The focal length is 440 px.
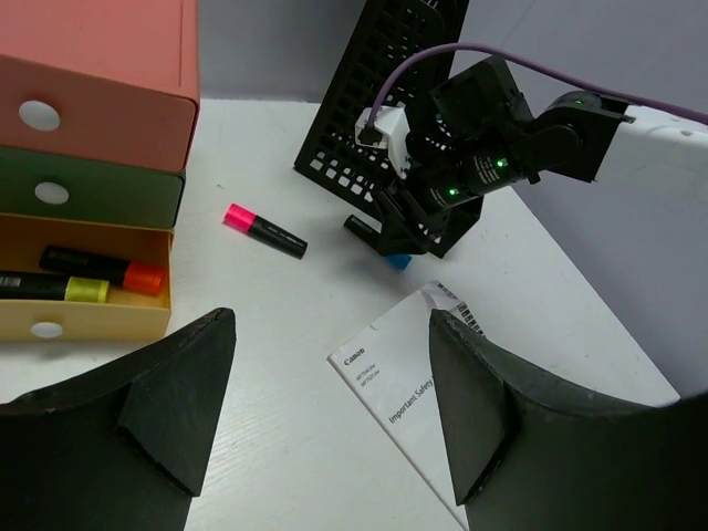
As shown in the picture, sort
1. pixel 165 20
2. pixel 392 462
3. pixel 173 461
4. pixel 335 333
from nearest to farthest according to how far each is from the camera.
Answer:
pixel 173 461 < pixel 165 20 < pixel 392 462 < pixel 335 333

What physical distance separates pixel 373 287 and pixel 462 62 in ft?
1.91

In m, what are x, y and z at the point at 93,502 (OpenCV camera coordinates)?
(-0.042, 0.038, 0.071)

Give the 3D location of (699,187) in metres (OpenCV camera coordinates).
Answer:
(0.281, -0.065, 0.341)

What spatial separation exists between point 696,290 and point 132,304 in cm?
83.3

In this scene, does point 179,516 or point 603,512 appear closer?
point 603,512

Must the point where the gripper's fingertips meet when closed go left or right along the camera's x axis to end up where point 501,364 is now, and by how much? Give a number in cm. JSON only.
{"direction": "right", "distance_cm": 3.9}

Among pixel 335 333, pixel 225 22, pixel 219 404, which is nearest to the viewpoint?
pixel 219 404

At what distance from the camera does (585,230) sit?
819 mm

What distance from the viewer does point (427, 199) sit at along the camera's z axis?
18.74 inches

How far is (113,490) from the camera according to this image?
74 millimetres

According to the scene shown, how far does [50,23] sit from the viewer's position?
10.91 inches

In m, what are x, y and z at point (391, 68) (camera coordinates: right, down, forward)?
(0.051, -0.228, 0.489)

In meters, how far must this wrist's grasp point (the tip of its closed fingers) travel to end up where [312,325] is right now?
0.35

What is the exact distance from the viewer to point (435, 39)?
1.488 feet

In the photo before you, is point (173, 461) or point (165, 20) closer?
point (173, 461)

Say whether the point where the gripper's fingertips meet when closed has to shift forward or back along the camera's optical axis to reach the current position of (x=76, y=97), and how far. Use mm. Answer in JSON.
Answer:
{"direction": "forward", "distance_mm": 125}

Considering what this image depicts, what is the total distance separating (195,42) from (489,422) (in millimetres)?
349

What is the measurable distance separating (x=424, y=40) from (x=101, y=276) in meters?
0.41

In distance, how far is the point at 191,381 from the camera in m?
0.11

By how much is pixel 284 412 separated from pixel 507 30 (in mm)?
843

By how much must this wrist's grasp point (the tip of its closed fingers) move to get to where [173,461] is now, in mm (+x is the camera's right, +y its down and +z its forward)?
(-34, 27, -52)

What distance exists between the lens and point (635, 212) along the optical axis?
750mm

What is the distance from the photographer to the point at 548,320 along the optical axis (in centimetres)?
67.9

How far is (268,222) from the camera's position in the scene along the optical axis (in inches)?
20.88

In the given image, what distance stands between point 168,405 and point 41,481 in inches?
1.43
